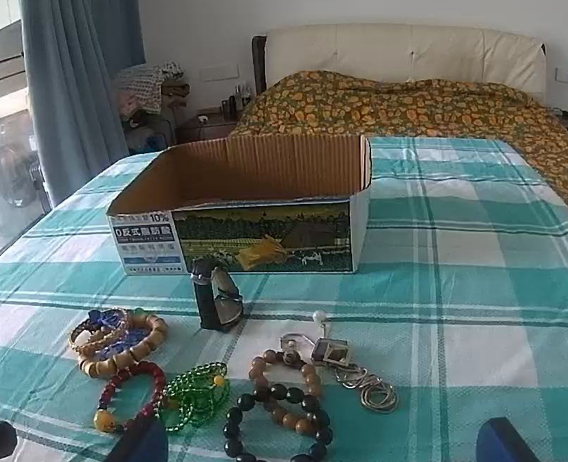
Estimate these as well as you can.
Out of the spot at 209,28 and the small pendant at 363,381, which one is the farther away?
The spot at 209,28
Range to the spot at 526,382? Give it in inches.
11.0 in
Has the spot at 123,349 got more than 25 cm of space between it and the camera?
Yes
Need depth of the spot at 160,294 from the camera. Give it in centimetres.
45.0 cm
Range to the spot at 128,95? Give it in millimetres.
2338 mm
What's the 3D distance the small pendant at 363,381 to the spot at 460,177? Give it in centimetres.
45.7 cm
